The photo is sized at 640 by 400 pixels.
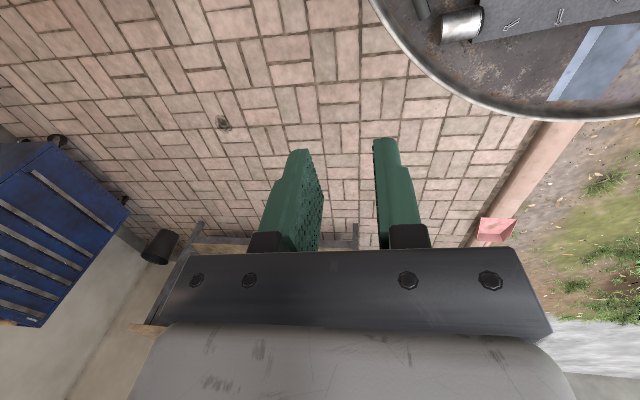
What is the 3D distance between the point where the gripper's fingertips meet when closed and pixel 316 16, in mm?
1074

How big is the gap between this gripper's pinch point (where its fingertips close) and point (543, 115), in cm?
29.0

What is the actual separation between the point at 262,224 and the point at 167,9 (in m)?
1.320

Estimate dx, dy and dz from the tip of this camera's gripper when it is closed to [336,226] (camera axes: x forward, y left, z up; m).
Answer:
(1.869, -0.123, -0.234)

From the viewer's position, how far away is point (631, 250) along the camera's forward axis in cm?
181.2

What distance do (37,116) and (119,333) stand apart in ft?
6.034

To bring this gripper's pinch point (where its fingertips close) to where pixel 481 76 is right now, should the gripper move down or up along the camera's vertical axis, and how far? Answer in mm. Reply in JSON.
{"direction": "up", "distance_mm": 118}

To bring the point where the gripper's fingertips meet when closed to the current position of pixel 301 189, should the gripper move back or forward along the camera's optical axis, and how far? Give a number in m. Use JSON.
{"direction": "back", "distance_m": 0.026}

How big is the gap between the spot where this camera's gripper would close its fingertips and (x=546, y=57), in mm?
272

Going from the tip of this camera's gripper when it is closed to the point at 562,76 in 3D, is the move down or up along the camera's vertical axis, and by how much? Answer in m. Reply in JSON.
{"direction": "up", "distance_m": 0.114}

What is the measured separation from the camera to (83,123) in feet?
4.792

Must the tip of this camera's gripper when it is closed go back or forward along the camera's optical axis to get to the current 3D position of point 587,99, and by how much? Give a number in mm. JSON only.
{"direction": "forward", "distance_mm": 137}

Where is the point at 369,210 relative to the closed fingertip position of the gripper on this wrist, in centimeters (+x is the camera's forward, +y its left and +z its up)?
(166.8, -35.5, -9.3)

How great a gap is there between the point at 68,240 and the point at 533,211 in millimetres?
2988

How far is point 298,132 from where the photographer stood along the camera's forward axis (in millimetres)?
1350

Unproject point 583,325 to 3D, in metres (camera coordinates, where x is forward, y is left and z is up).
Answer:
(3.072, -3.354, -1.597)

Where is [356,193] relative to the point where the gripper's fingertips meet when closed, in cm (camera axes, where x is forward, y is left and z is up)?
(154.4, -24.0, 3.0)

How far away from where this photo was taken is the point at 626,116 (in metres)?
0.260

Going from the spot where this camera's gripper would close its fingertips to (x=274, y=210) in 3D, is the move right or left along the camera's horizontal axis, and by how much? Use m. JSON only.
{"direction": "left", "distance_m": 0.032}

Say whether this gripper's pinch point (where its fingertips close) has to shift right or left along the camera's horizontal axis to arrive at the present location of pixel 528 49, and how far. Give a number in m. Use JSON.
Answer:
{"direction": "right", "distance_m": 0.192}
